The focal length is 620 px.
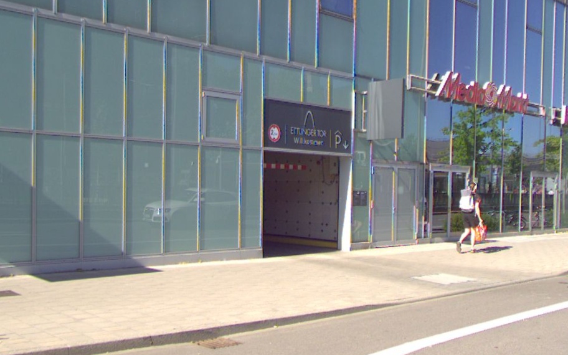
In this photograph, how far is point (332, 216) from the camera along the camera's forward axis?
18034 mm

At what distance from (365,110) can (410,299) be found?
778cm

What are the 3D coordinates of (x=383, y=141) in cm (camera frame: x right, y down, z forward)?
(278, -97, 1791)

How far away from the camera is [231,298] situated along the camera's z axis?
30.4 ft

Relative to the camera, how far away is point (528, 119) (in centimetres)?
2410

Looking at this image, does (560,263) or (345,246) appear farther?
(345,246)

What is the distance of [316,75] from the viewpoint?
1591cm

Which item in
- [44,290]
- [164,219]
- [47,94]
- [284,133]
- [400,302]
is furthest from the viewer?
[284,133]

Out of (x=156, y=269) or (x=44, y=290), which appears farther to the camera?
(x=156, y=269)

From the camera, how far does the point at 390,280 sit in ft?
39.1

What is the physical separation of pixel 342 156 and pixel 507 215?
46.4 feet

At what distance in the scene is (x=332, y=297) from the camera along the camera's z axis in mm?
9852

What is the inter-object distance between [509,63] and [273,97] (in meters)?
11.7

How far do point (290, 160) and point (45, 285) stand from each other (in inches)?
426

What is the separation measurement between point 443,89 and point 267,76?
7164 mm

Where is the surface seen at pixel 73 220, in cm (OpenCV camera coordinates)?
(-395, 76, 1125)

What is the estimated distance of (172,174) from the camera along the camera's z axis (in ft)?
42.1

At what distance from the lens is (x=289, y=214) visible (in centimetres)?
1930

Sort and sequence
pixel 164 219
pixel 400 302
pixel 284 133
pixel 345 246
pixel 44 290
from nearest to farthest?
pixel 44 290
pixel 400 302
pixel 164 219
pixel 284 133
pixel 345 246

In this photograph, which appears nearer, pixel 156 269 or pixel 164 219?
pixel 156 269

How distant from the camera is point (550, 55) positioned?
2547 centimetres

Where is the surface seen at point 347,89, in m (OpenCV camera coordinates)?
(1.67, -2.26, 16.78)

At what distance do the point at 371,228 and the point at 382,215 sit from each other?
65cm
